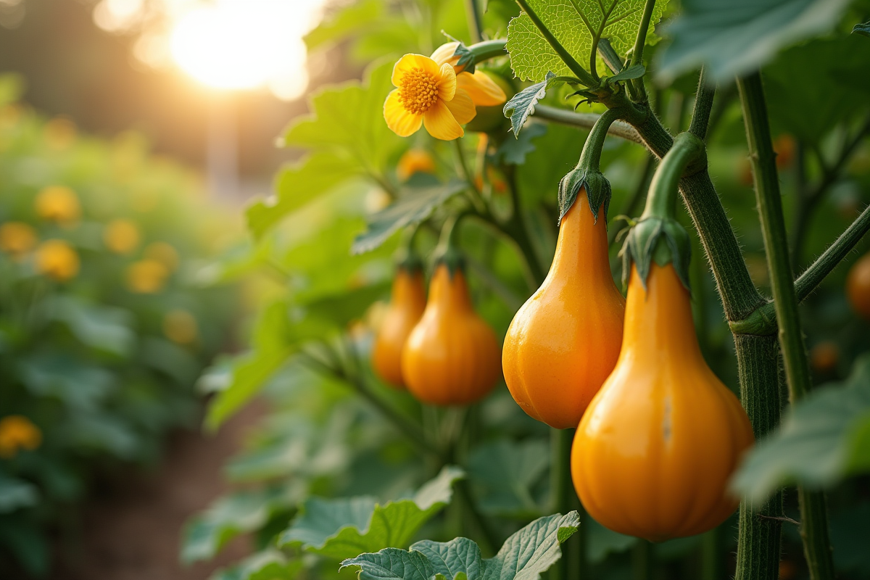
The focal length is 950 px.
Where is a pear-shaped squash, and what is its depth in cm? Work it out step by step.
Position in the image: (660, 424)
Edge pixels: (657, 539), (667, 265)
Size in the image = √((667 − 657)² + (539 − 265)²) = 274 px
Physical size ≈ 11.8 cm
Distance from the camera = focal length × physical size ÷ size in the image = 950 × 11.8 ÷ 274 = 40.9 cm
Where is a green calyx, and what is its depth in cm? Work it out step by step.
Position in the image: (662, 214)
Edge pixels: (644, 286), (688, 133)
Size in the image = √((688 − 644)² + (286 − 133)²) = 159 px
Physical size ≈ 7.0 cm
Distance from the camera = focal length × physical size ÷ size in the image = 950 × 7.0 ÷ 159 = 41.8 cm
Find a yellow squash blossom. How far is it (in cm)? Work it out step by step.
Position in the image: (426, 99)
Edge pixels: (392, 74), (464, 131)
Size in the image = √((464 − 392)² + (131 − 74)²) = 92 px
Physical size ≈ 4.9 cm
Distance from the camera = focal length × physical size ÷ size in the image = 950 × 4.9 ÷ 92 = 50.6 cm
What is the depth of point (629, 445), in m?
0.402
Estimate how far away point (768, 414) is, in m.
0.461
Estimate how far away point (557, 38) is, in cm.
48.5
